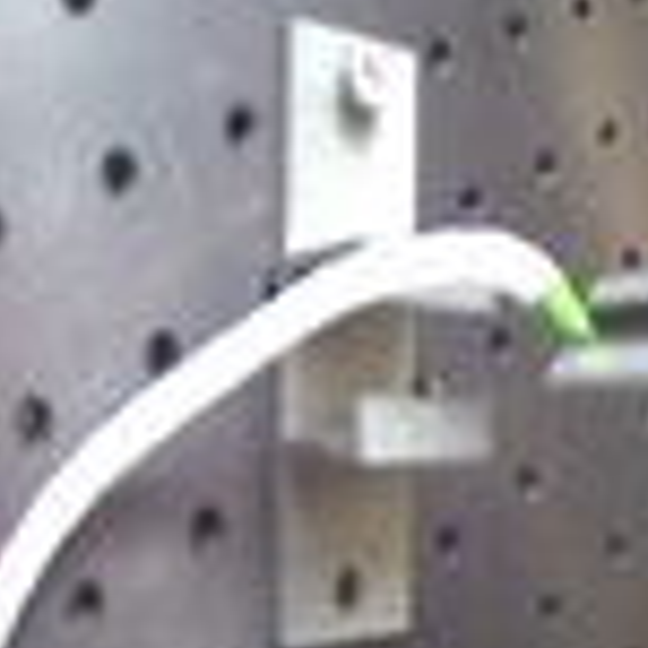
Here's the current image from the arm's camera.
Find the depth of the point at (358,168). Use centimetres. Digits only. 17.0
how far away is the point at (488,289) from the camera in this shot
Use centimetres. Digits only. 15.4
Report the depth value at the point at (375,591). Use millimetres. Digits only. 169
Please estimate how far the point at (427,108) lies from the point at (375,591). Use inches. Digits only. 2.9
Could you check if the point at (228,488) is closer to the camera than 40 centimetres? Yes
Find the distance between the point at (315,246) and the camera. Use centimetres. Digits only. 15.2
